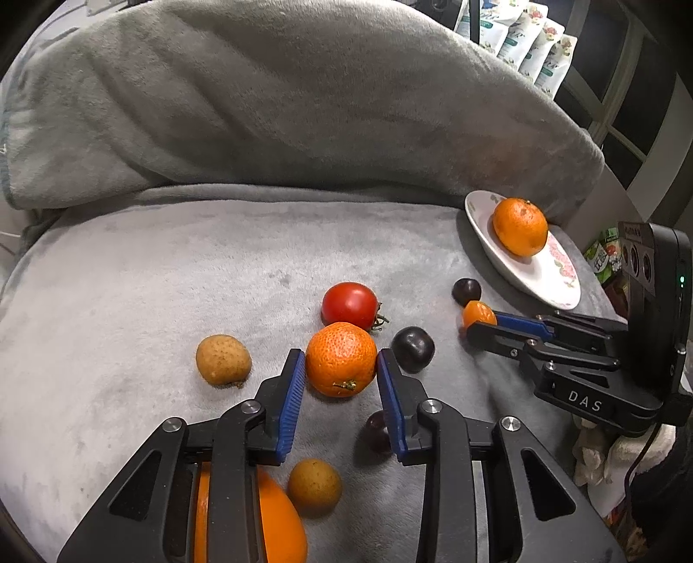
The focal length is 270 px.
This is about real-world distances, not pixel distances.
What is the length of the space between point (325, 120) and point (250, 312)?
15.5cm

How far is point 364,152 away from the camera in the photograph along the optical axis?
0.695 ft

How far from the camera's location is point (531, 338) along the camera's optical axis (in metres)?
0.133

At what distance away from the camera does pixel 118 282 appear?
14.3 cm

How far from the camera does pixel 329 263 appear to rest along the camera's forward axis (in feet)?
0.647

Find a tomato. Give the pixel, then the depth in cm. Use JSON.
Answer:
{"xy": [350, 304], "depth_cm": 15.2}

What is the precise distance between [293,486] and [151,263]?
0.172m

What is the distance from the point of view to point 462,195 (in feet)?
0.924

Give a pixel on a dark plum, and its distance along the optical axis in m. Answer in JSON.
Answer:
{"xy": [413, 349], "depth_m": 0.150}

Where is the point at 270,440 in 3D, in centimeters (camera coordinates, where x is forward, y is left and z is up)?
(6.6, 2.1, -4.4)

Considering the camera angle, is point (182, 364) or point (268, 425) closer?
point (268, 425)

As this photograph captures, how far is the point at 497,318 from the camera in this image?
17.6 centimetres

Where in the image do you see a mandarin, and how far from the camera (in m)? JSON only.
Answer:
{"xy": [341, 360], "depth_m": 0.117}

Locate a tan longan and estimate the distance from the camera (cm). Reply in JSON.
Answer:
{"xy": [223, 360], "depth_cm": 11.9}

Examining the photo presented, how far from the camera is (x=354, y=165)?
0.224 metres

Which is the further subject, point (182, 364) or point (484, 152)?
point (484, 152)

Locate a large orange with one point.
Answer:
[277, 520]

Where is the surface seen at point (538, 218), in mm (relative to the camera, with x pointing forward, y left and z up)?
(227, -216, 76)

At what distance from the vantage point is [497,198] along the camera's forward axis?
29.3cm

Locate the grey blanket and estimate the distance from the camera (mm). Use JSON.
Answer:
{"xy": [173, 260], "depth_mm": 166}

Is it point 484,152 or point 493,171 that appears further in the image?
point 493,171

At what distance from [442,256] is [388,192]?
9.2 centimetres

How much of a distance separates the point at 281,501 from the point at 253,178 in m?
0.239
